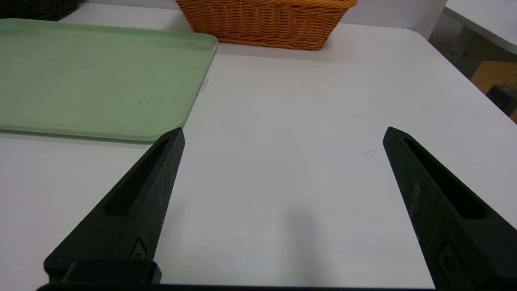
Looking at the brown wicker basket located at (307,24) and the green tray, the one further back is the brown wicker basket.
